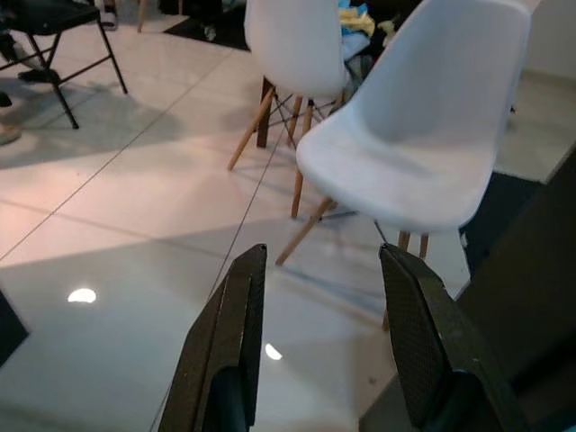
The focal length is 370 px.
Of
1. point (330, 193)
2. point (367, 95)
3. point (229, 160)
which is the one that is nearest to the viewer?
point (330, 193)

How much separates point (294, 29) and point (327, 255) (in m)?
0.63

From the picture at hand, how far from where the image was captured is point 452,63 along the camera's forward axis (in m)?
0.90

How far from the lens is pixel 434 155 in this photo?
2.965ft

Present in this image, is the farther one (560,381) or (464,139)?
(464,139)

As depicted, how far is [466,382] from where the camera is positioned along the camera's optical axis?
0.221 ft

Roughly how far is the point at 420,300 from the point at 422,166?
0.85 metres

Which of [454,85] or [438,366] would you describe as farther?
[454,85]

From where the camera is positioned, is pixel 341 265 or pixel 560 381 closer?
pixel 560 381

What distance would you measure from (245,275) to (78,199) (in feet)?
4.02

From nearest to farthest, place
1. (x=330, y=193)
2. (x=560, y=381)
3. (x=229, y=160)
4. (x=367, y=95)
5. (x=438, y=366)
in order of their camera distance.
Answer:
(x=438, y=366) → (x=560, y=381) → (x=330, y=193) → (x=367, y=95) → (x=229, y=160)

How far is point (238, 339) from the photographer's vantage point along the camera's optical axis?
0.07m

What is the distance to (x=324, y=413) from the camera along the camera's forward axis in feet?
2.60

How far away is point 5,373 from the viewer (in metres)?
0.77

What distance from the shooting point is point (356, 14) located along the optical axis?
0.99 meters

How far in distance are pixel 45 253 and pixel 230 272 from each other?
1.09 meters

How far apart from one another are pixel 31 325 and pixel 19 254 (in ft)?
0.74

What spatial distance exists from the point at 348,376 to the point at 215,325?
0.87 metres

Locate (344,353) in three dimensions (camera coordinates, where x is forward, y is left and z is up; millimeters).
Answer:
(889, -134, -347)

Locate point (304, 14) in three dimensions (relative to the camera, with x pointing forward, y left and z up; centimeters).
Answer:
(88.7, -3.7, 47.5)

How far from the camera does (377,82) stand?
0.94 m

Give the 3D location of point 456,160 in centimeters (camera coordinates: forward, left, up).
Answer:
(86.6, -39.7, 11.8)

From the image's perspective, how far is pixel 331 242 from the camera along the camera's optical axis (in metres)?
1.16
